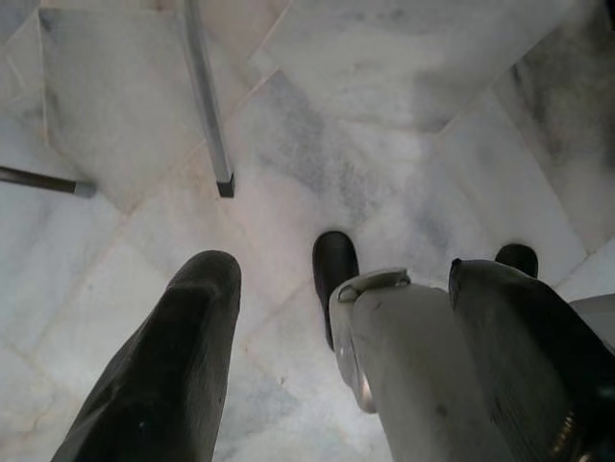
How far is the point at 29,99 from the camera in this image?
2.004ft

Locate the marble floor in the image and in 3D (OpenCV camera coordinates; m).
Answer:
[403, 125], at (0.145, -0.169, 0.617)

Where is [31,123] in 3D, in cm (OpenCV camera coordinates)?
(-44.6, -17.3, 61.4)

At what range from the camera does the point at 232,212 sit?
0.626 metres

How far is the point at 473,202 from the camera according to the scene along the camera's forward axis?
62.5 cm

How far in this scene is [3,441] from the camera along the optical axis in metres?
0.660

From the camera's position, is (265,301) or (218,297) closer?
(218,297)

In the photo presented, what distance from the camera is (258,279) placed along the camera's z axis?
0.635 meters

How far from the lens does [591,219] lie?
2.058 feet

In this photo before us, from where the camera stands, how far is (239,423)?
2.140 ft

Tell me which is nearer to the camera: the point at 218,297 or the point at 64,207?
the point at 218,297

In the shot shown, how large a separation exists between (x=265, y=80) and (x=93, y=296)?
1.474 feet

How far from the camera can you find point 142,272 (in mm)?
634

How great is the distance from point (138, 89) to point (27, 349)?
467 mm

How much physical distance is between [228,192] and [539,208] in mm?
499

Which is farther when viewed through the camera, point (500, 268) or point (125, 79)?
point (125, 79)

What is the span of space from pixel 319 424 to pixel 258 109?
1.728 feet

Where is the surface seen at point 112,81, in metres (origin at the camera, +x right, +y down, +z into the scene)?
(-0.313, -0.238, 0.609)
